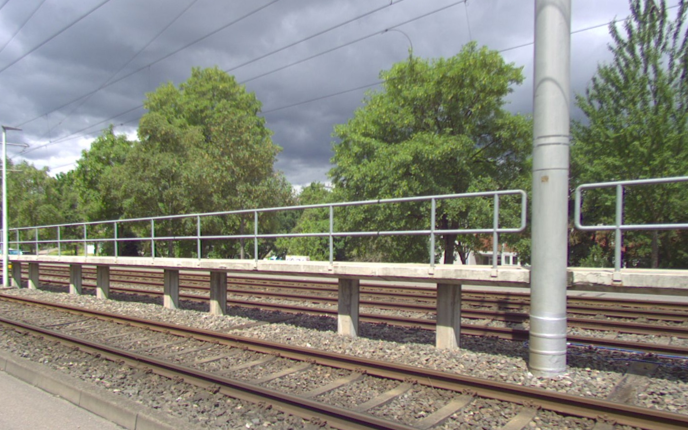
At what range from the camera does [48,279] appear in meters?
21.1

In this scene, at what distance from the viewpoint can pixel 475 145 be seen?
25.5m

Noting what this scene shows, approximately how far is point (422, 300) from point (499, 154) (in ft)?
71.0

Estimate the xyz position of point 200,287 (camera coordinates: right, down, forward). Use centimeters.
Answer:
(-425, 209, 1438)

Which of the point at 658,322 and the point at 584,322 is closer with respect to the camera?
the point at 584,322

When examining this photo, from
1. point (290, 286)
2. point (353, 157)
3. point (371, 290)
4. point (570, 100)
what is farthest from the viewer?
point (353, 157)

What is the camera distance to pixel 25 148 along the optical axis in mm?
29807

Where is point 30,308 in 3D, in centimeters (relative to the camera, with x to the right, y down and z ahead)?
(-748, 216, 1130)

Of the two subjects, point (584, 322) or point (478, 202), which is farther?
point (478, 202)

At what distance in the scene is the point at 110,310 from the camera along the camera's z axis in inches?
405

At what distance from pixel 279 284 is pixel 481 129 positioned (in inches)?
741

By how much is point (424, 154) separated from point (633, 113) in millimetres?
8620

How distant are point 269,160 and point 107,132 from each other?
17.8 meters

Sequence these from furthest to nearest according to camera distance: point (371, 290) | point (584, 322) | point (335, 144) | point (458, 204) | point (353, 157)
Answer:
point (335, 144) > point (353, 157) > point (458, 204) > point (371, 290) > point (584, 322)

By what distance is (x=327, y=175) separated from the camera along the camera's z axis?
101ft

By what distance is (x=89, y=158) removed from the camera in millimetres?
34317

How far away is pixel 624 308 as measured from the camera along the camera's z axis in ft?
34.2

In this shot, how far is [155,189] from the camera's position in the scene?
29739 millimetres

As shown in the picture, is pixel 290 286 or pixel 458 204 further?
pixel 458 204

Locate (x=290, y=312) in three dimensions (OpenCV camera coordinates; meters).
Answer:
(-1.10, 1.93, 10.02)

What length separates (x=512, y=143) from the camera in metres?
26.4

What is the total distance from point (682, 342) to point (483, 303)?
414 cm

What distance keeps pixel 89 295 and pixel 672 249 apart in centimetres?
4776
